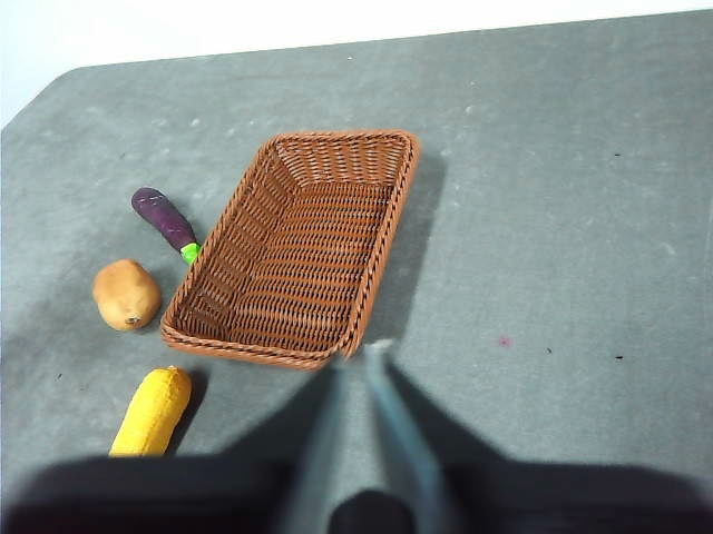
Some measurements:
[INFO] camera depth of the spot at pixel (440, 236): 51.9 centimetres
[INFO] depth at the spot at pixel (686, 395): 37.5 centimetres
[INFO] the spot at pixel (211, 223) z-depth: 61.4 centimetres
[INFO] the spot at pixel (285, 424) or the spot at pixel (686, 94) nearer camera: the spot at pixel (285, 424)
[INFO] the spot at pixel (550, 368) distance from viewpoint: 41.0 centimetres
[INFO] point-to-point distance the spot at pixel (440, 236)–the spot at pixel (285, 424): 44.4 centimetres
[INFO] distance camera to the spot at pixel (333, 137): 55.7 centimetres
